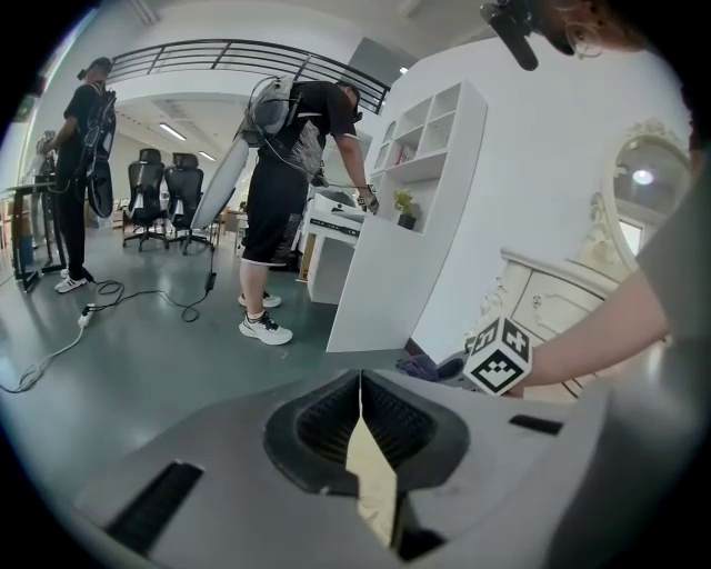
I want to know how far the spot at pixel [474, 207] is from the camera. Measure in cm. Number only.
81.3
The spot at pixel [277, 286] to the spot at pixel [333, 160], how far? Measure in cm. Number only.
420.2
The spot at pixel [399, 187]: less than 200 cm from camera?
Yes.
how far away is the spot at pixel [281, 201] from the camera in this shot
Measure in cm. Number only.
64.5
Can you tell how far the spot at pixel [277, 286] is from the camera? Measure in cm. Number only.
149.8
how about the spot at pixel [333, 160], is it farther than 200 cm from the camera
Yes.
